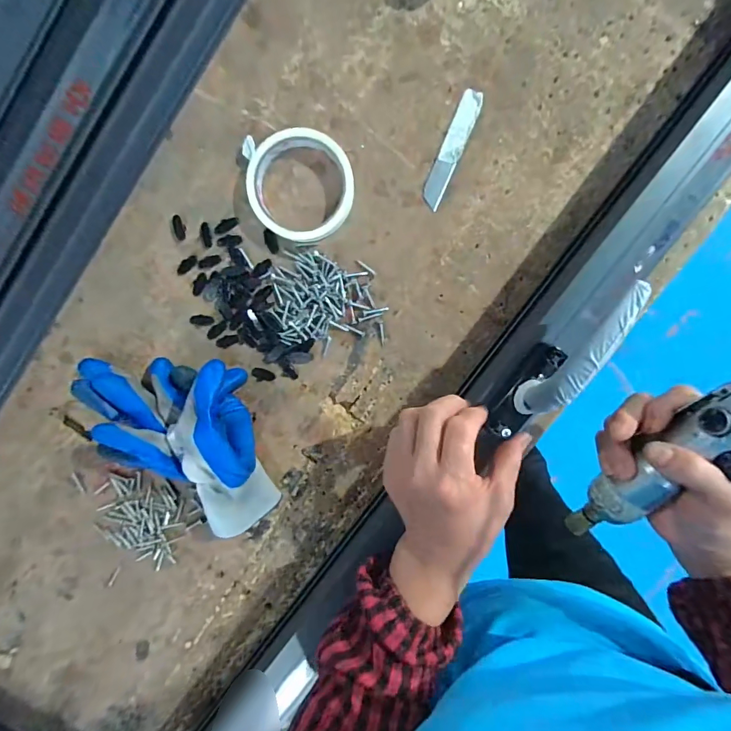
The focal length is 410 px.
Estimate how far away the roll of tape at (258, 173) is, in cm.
37.3
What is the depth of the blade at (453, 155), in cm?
37.6
